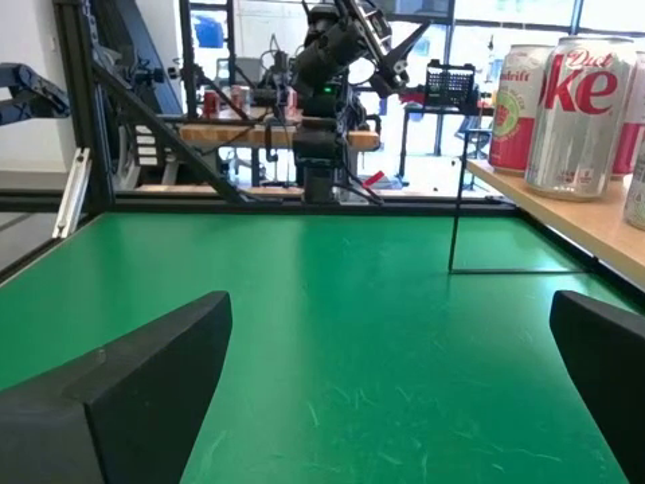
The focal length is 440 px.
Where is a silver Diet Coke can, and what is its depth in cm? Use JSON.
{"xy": [591, 62], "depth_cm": 34.4}
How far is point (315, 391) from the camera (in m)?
0.385
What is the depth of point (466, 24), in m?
4.261
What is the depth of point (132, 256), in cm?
67.1
